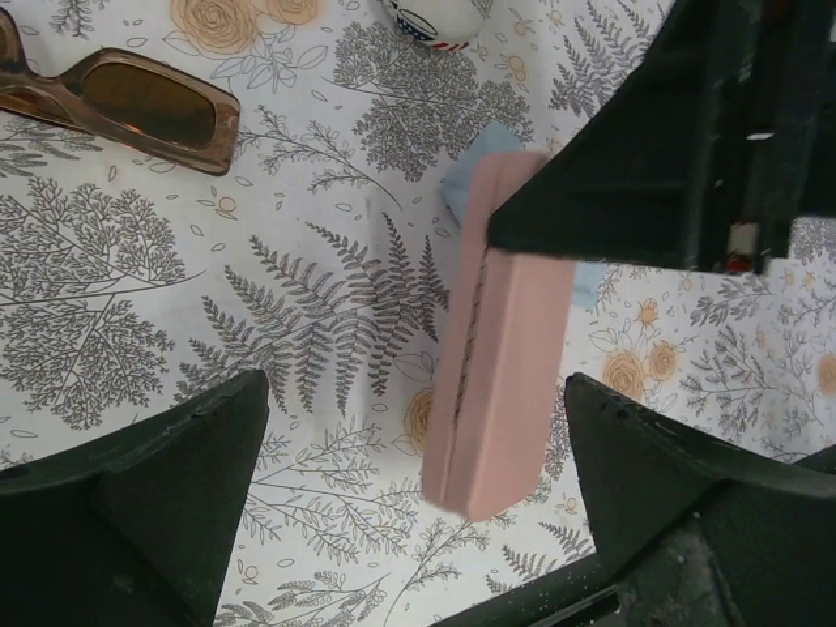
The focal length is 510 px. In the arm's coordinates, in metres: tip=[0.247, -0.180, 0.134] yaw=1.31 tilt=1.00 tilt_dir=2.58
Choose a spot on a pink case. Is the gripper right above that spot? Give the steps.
Pink case: pixel (494, 379)
Where the gripper would land: (311, 370)
Error right in the picture ~ 0.048 m
Error up in the picture ~ -0.001 m
Picture right, in the arm's axes = (cos(yaw), sin(yaw)) = (cos(1.31), sin(1.31)) = (0.258, 0.966)
Picture up, in the arm's axes = (-sin(yaw), cos(yaw)) = (-0.966, 0.258)
Move = error right * picture right + error up * picture up = 0.048 * (0.258, 0.966) + (-0.001) * (-0.966, 0.258) = (0.013, 0.046) m
Target = tip + move = (0.247, -0.180) + (0.013, 0.046) = (0.260, -0.134) m
Length of the move = sqrt(0.013**2 + 0.046**2) = 0.048 m
Lined up (within 0.02 m)? 0.048 >= 0.02, so no
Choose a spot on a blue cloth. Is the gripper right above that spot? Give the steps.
Blue cloth: pixel (494, 140)
Where the gripper would land: (311, 370)
Error right in the picture ~ 0.107 m
Error up in the picture ~ 0.140 m
Picture right, in the arm's axes = (cos(yaw), sin(yaw)) = (cos(1.31), sin(1.31)) = (0.258, 0.966)
Picture up, in the arm's axes = (-sin(yaw), cos(yaw)) = (-0.966, 0.258)
Move = error right * picture right + error up * picture up = 0.107 * (0.258, 0.966) + 0.140 * (-0.966, 0.258) = (-0.108, 0.139) m
Target = tip + move = (0.247, -0.180) + (-0.108, 0.139) = (0.139, -0.041) m
Length of the move = sqrt((-0.108)**2 + 0.139**2) = 0.176 m
Lined up (within 0.02 m)? 0.176 >= 0.02, so no
